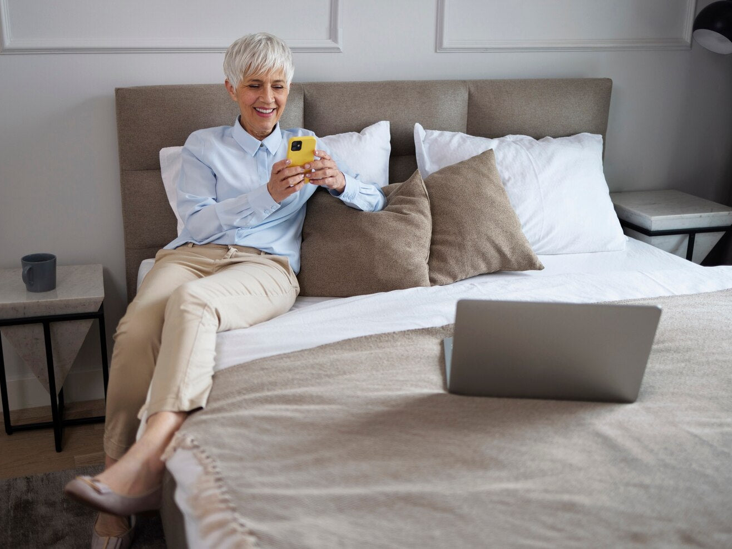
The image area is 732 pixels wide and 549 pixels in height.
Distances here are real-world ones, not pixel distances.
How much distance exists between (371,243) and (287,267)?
271 mm

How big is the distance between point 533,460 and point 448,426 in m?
0.18

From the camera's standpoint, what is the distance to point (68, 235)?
101 inches

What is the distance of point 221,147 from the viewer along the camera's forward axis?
2238 mm

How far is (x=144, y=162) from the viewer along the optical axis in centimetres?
247

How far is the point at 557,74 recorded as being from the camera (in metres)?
3.00

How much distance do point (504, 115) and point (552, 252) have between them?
23.7 inches

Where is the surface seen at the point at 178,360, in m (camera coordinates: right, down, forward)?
(-0.42, 0.19, 1.56)

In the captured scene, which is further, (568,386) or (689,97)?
(689,97)

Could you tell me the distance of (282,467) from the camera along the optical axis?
4.14ft

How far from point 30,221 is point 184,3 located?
0.95m

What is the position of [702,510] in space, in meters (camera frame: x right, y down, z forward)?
(0.56, 0.39, 1.18)

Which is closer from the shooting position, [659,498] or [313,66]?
[659,498]

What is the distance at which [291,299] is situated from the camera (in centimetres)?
212

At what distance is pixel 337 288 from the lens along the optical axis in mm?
2184

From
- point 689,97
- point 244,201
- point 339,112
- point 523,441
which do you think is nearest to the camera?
point 523,441

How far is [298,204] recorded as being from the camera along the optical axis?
2.26 metres

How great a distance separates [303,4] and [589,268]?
1403mm

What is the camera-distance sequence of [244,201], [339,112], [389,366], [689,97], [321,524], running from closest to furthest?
[321,524] < [389,366] < [244,201] < [339,112] < [689,97]

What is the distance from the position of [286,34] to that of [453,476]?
190 centimetres

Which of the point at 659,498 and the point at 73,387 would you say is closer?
the point at 659,498

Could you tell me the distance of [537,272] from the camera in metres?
2.42

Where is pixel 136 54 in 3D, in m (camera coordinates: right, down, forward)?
(-0.81, -0.77, 2.47)
